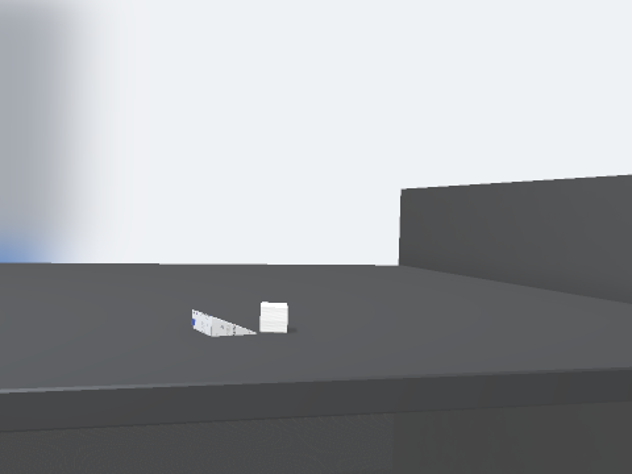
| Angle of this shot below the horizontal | 2° |
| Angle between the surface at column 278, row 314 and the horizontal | 89° |
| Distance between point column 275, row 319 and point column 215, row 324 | 6.8 centimeters |
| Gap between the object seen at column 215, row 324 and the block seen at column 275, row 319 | 0.4 centimeters |
